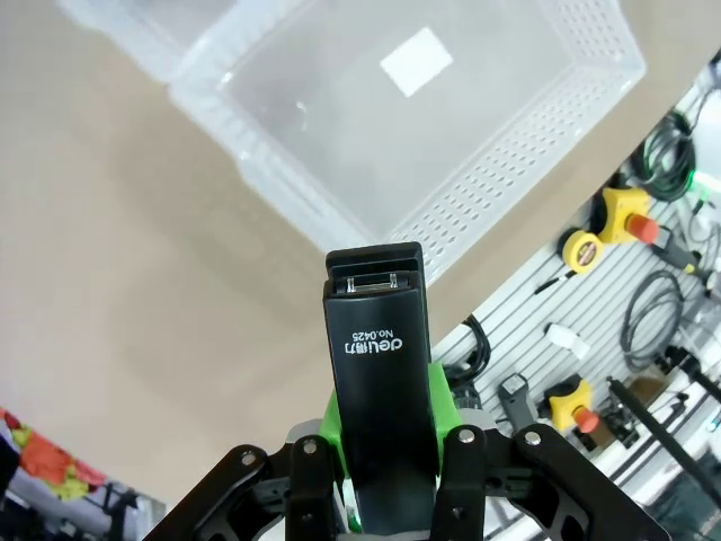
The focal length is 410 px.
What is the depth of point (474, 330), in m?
0.580
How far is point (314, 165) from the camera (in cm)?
30.5
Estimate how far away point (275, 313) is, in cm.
35.5
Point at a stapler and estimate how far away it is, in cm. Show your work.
Pixel: (377, 395)
Endpoints: (335, 393), (430, 385)
Size in pixels = √((430 - 335)² + (393 - 385)²) = 95 px
Physical size ≈ 2.7 cm
Distance = focal length · physical size / size in pixels = 410 · 2.7 / 95 = 11.7 cm
